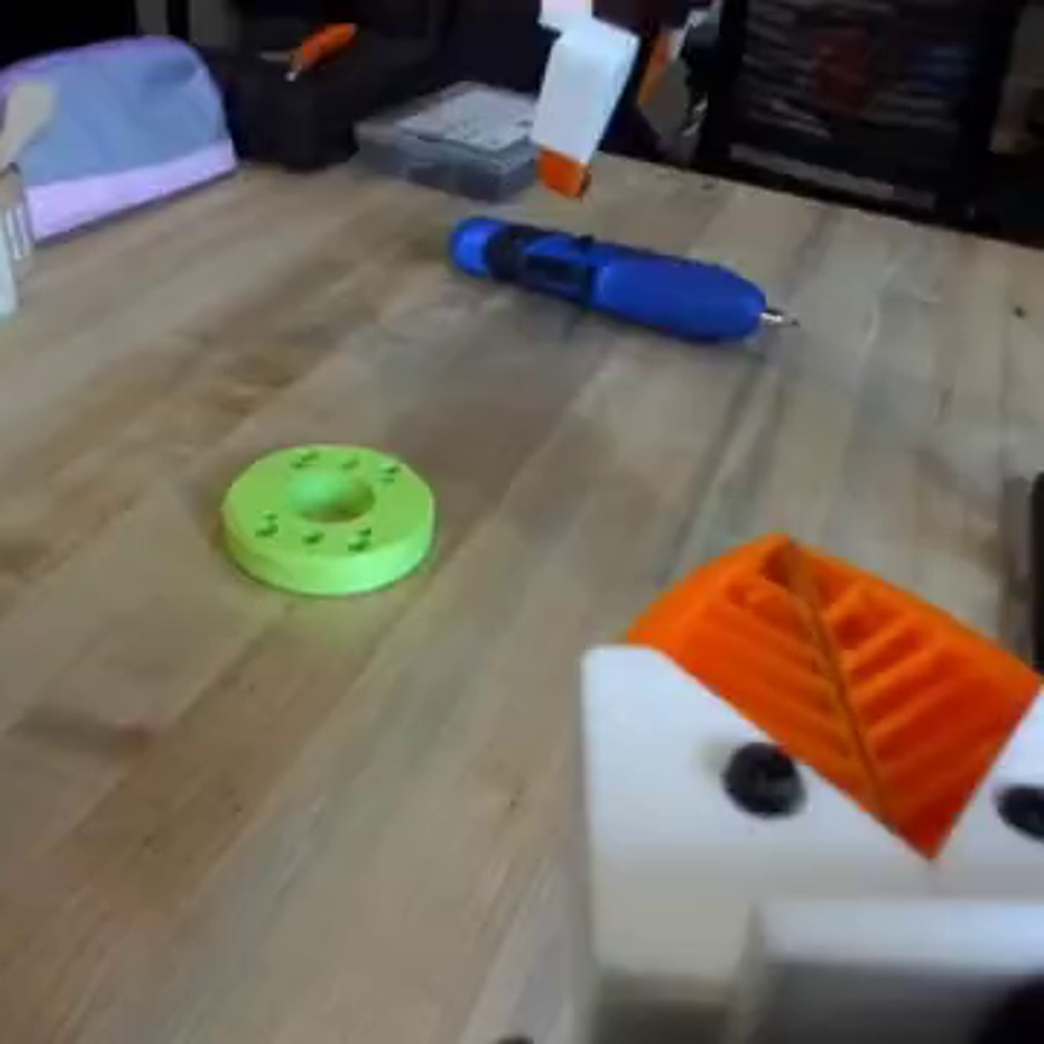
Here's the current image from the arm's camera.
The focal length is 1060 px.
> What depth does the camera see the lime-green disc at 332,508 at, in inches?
About 18.4 inches.
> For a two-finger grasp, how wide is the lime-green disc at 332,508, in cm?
It measures about 8.6 centimetres.
